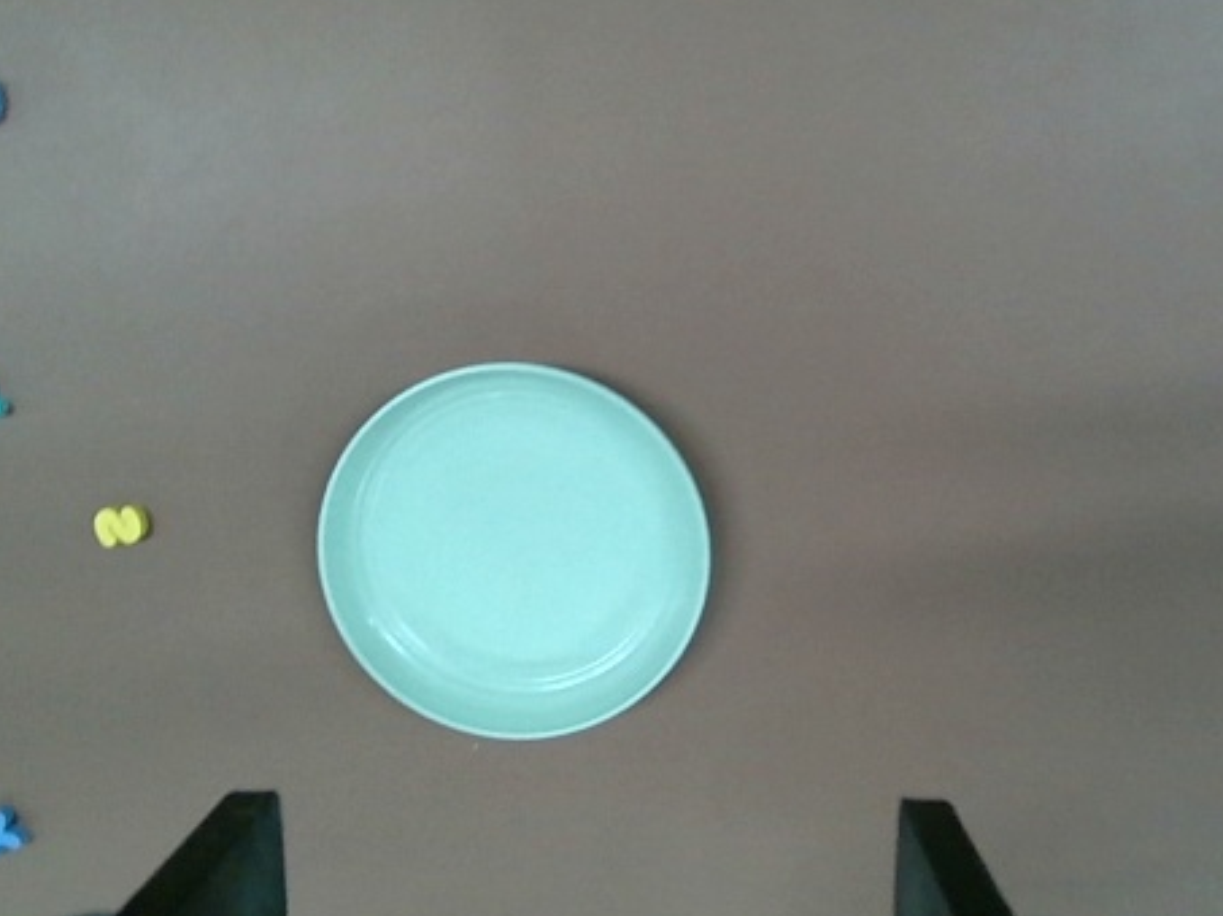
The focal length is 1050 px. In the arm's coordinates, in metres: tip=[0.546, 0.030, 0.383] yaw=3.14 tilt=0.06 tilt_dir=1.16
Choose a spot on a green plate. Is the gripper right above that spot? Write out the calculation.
Green plate: pixel (514, 549)
Spot straight below the gripper: (655, 440)
Offset right in the picture ≈ -0.076 m
Offset up in the picture ≈ -0.061 m
Picture right, in the arm's axes = (cos(yaw), sin(yaw)) = (cos(3.14), sin(3.14)) = (-1.000, 0.002)
Picture up, in the arm's axes = (-sin(yaw), cos(yaw)) = (-0.002, -1.000)
Move = offset right * picture right + offset up * picture up = -0.076 * (-1.000, 0.002) + (-0.061) * (-0.002, -1.000) = (0.076, 0.061) m
New position = tip + move = (0.546, 0.030) + (0.076, 0.061) = (0.622, 0.091) m
Distance to move = sqrt(0.076^2 + 0.061^2) = 0.097 m
Lined up (within 0.02 m)? 0.097 >= 0.02, so no
